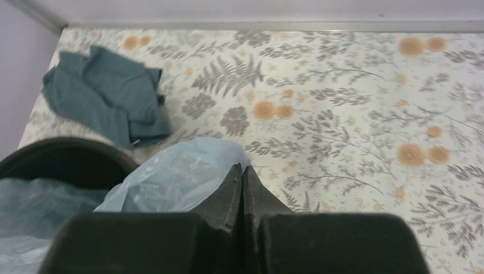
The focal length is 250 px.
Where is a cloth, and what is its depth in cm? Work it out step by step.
Pixel: (103, 94)
Opposite edges: (97, 132), (124, 58)
Apparent span = sqrt((124 - 97)**2 + (132 - 58)**2) = 79 px
Real span ~ 18.6 cm
Depth = focal length * real span / apparent span = 250 * 18.6 / 79 = 58.9 cm
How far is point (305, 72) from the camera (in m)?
0.48
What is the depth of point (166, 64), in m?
0.56
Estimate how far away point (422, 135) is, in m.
0.41
